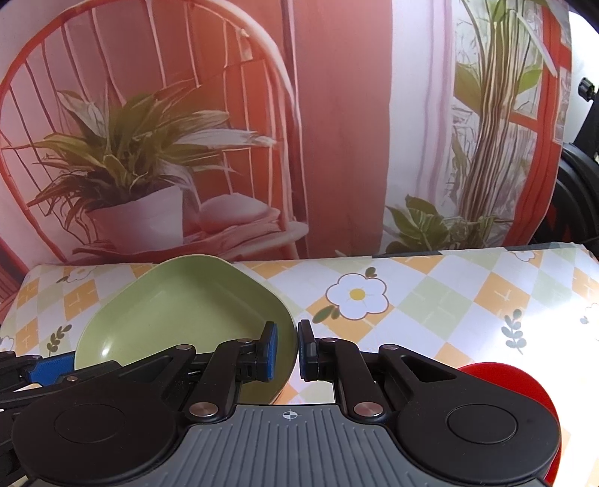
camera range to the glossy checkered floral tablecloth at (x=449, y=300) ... 23cm
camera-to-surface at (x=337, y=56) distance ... 23cm
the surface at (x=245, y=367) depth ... 9cm
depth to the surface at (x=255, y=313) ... 18cm
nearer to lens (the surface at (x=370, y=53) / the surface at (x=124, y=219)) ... the surface at (x=370, y=53)
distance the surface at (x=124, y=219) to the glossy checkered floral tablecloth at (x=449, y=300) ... 39cm
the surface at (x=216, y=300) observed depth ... 20cm
